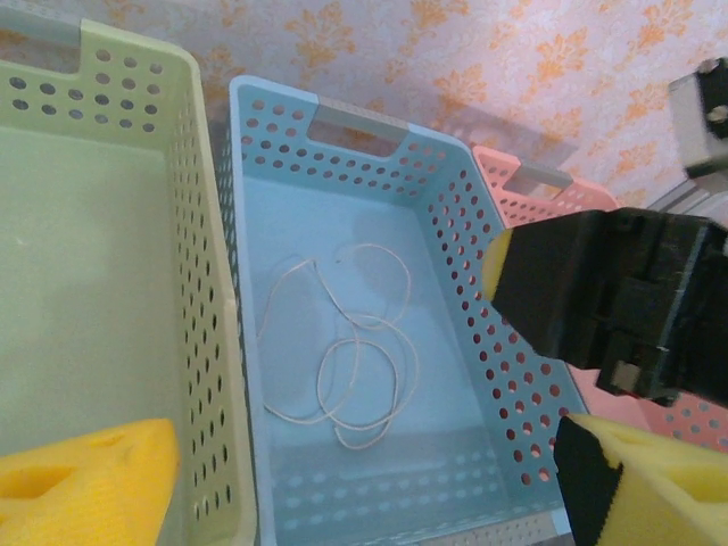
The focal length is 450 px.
Does the claw lie to the left of the blue basket located at (463, 461) here? yes
Which object has the smaller distance to the gripper's fingertips, the yellow basket located at (120, 324) or the pink basket located at (698, 421)? yellow basket
Is the yellow basket located at (120, 324) down or up from the blue basket located at (463, 461), going by the image? up
